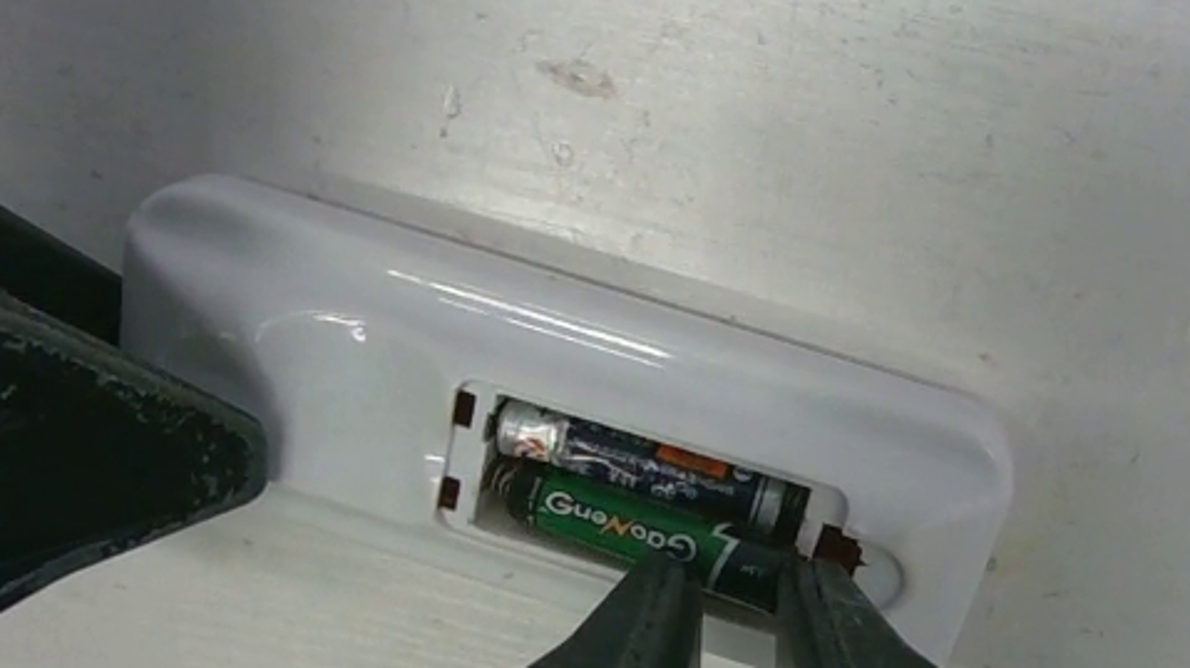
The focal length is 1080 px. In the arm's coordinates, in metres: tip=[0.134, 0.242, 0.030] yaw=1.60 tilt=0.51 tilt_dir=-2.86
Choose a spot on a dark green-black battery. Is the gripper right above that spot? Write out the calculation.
Dark green-black battery: pixel (565, 505)
Where the gripper would land: (741, 554)
Gap right in the image ≈ -0.026 m
Gap up in the image ≈ 0.007 m
Image right, in the arm's axes = (cos(yaw), sin(yaw)) = (cos(1.60), sin(1.60)) = (-0.029, 1.000)
Image up, in the arm's axes = (-sin(yaw), cos(yaw)) = (-1.000, -0.029)
Move = gap right × image right + gap up × image up = -0.026 × (-0.029, 1.000) + 0.007 × (-1.000, -0.029) = (-0.006, -0.026) m
Target = tip + move = (0.134, 0.242) + (-0.006, -0.026) = (0.128, 0.216) m
Distance to move = √((-0.006)² + (-0.026)²) = 0.027 m
Lined up (within 0.02 m)? 0.027 ≥ 0.02, so no
